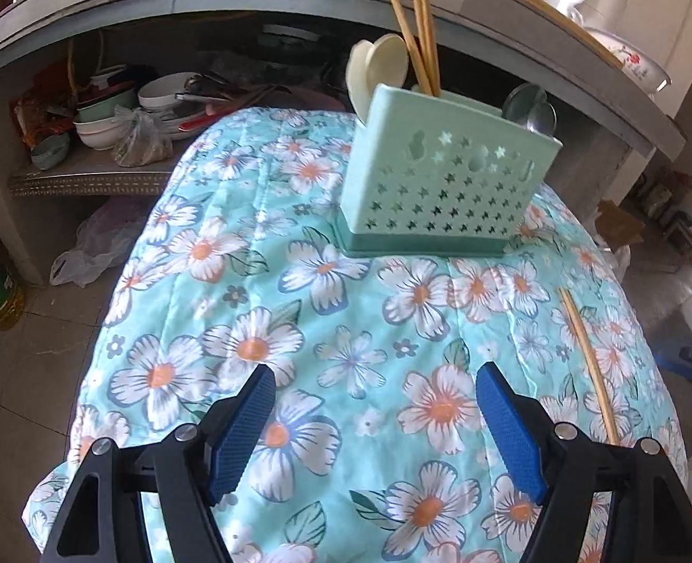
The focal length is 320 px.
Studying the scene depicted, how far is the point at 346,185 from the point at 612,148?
604mm

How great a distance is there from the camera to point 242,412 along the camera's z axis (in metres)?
0.086

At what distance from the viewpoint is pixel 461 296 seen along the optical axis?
0.857 ft

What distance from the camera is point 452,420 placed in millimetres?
191

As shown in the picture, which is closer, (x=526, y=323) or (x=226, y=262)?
(x=226, y=262)

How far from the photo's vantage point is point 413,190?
0.784ft

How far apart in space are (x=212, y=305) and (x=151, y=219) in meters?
0.135

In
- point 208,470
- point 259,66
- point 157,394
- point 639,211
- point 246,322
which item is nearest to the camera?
point 208,470

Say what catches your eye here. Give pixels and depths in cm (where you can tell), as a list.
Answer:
- flowered tablecloth [322,320]: 22.2 cm
- mint-green perforated utensil holder [442,177]: 23.5 cm
- plastic bag [97,246]

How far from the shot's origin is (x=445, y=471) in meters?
0.167

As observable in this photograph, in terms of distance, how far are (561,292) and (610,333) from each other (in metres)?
0.080

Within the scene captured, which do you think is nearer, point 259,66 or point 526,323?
point 526,323

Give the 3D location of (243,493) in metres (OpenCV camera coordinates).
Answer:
(-0.057, 0.110, 0.136)

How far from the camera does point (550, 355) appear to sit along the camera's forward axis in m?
0.238

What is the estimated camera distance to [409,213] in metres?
0.255

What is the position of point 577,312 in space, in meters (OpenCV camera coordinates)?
(0.244, 0.033, 0.276)

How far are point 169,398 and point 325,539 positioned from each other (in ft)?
0.394

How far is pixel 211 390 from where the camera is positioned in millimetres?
175
